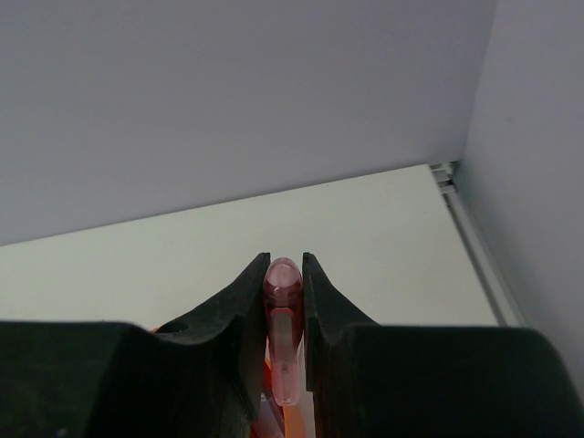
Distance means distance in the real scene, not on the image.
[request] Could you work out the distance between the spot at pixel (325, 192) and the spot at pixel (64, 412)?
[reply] Roughly 40.2 centimetres.
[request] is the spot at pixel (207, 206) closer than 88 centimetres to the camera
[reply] yes
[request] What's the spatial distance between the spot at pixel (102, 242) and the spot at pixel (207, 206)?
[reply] It's about 13.7 centimetres.
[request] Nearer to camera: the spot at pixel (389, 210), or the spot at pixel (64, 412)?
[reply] the spot at pixel (64, 412)
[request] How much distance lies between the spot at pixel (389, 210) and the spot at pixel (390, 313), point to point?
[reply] Looks like 11.8 centimetres.
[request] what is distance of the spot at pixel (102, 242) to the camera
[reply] That's 44.2 centimetres.
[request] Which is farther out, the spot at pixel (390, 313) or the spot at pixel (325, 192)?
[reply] The more distant is the spot at pixel (325, 192).
